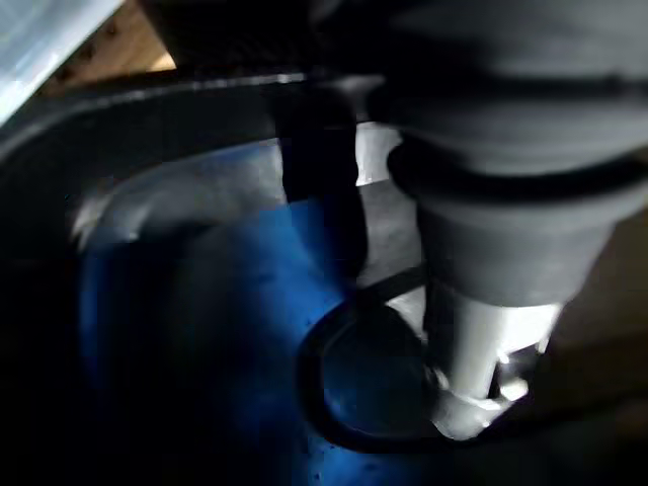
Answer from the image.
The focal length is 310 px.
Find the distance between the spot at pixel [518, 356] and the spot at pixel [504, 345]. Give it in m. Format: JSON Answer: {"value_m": 0.009}
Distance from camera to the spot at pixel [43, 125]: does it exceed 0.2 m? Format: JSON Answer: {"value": false}
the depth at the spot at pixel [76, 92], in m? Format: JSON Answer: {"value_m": 0.078}
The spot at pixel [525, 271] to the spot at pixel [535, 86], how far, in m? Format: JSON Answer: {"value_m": 0.041}
